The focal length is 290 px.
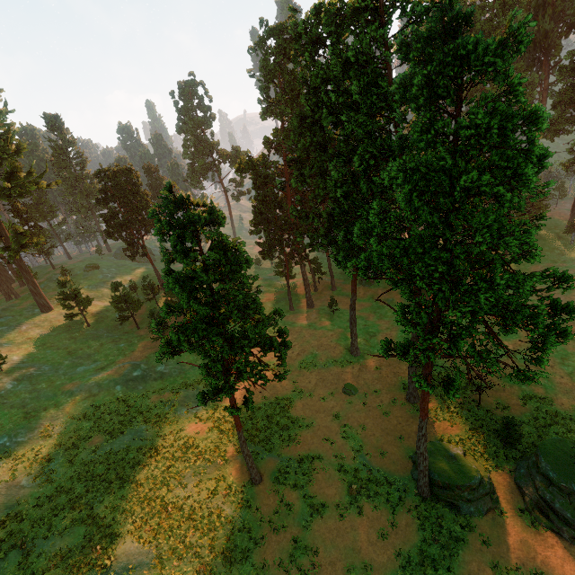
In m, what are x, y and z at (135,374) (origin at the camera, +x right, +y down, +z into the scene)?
(-19.02, 10.83, 35.91)

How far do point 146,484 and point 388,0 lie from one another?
40355mm

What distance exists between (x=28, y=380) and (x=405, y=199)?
145 feet

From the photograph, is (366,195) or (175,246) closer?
(175,246)

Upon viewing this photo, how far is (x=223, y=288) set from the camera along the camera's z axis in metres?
15.5

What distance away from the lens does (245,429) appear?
29.5 meters

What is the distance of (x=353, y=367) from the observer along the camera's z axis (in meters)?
37.1

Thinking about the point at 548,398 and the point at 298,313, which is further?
the point at 298,313

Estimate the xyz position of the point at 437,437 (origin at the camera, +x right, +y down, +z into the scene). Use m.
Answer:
(14.30, 14.30, 27.31)

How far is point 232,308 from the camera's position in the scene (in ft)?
52.7

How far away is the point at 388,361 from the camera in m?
37.5

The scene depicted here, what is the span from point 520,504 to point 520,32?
28905 mm

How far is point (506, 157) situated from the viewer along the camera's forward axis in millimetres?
11664

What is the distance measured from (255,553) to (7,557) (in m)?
16.4

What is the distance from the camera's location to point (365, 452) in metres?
26.9

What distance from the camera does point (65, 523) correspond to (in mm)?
21391

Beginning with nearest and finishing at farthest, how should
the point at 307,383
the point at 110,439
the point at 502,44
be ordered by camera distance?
the point at 502,44, the point at 110,439, the point at 307,383

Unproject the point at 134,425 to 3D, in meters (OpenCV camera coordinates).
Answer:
(-15.77, 14.20, 29.59)

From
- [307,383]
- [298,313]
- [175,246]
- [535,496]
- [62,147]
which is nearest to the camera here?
[175,246]

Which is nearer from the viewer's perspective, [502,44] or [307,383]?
[502,44]

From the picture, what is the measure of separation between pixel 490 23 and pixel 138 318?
285ft

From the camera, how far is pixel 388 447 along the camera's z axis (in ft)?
88.8

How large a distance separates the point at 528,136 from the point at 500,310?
7507mm
